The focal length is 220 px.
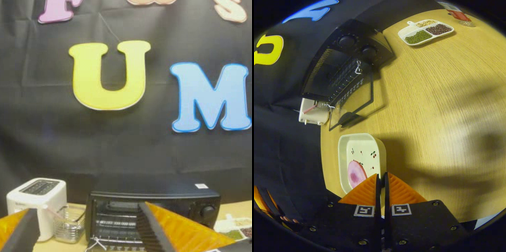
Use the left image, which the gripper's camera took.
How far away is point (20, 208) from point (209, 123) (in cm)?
79.8

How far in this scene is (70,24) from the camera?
925mm

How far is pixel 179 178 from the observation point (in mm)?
738

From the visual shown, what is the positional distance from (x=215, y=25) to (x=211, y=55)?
0.20 m

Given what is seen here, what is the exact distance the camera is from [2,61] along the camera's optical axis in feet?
2.94

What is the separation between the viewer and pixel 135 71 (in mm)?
885

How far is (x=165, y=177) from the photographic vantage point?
759mm

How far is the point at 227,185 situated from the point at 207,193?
42.3 centimetres

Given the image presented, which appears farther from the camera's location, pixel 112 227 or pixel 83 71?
pixel 83 71

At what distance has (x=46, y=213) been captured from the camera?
55.9 cm

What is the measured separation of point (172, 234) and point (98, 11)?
1098mm

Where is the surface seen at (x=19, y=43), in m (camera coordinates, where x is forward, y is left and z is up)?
(0.919, 0.519, 0.479)

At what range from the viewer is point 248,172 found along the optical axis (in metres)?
0.88

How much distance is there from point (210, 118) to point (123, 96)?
39.2 cm

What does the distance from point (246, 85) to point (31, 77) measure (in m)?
1.01

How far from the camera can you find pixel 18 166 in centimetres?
89.3

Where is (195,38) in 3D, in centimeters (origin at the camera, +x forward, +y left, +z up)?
(90.7, -34.7, 44.9)

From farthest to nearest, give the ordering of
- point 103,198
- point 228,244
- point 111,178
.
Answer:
point 111,178 > point 103,198 > point 228,244

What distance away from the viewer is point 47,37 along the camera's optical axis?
0.92 metres

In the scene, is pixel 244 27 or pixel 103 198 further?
pixel 244 27

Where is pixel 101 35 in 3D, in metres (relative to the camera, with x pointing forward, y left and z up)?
(0.915, 0.097, 0.473)

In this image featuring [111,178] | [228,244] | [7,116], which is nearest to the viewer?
[228,244]

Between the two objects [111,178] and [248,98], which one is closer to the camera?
[111,178]
